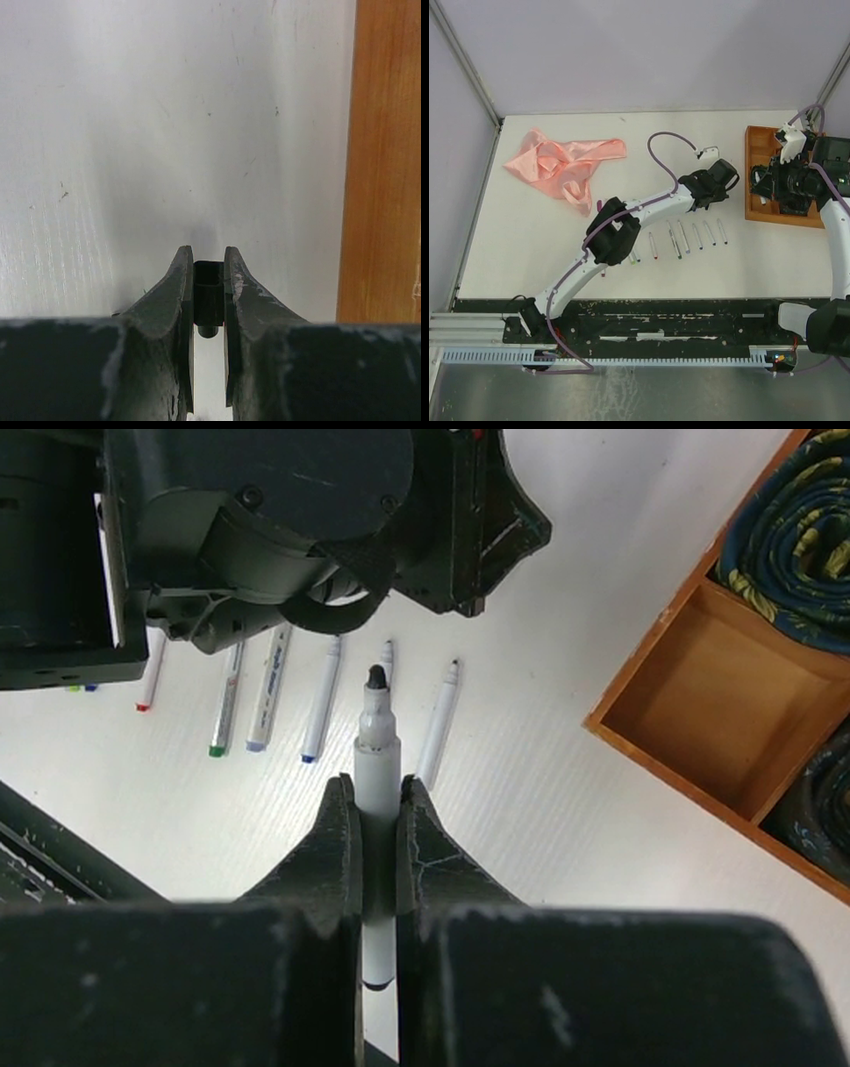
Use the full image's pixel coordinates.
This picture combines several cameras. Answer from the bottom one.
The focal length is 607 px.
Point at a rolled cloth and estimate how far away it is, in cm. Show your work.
Position in the image: (810, 516)
Opposite edges: (799, 446), (799, 642)
Apparent size = 642 - 446 = 196 px
Actual size ≈ 8.8 cm
Distance = focal length · actual size / apparent size = 607 · 8.8 / 196 = 27.3 cm
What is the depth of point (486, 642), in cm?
36.1
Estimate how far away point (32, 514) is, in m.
0.172
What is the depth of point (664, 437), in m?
0.331
